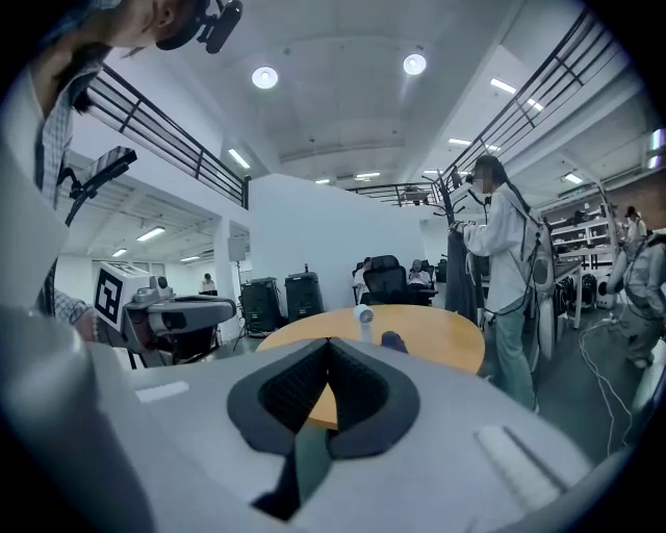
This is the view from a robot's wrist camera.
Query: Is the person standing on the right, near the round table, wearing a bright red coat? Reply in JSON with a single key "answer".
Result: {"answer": "no"}
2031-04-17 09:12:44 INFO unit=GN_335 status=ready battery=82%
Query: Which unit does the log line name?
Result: The log line names unit GN_335.
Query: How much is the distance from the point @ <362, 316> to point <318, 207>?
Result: Around 290 cm, point to point.
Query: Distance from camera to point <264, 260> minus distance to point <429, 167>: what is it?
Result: Approximately -208 cm.
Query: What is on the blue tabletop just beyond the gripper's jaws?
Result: The tabletop beyond the jaws isn't blue but a light wood or yellow-orange colour, and a small white object stands on it.
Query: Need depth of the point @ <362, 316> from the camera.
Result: Roughly 48 cm.
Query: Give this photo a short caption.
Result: Gripper's view of a busy robotics workshop
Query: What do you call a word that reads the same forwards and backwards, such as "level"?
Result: A word that reads the same in both directions is called a palindrome.
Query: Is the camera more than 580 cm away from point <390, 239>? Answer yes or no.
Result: no
